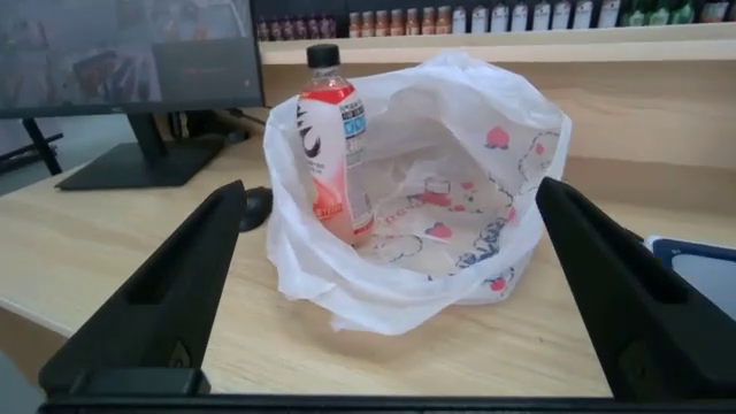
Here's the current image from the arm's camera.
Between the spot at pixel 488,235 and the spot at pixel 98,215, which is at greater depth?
the spot at pixel 98,215

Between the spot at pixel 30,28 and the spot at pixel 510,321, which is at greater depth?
the spot at pixel 30,28

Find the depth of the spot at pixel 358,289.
about 13.1 inches

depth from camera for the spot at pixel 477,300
about 13.1 inches

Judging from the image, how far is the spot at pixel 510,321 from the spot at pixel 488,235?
about 4.9 inches

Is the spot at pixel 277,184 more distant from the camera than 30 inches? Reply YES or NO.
NO

